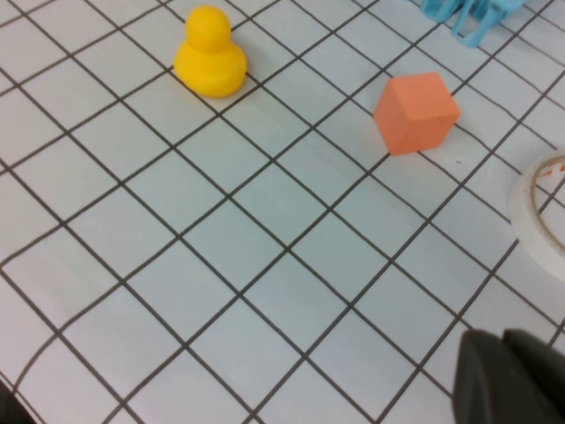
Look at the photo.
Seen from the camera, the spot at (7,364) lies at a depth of 0.270 meters.
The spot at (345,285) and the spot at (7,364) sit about 0.183 meters from each other.
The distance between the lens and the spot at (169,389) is 0.276 meters.
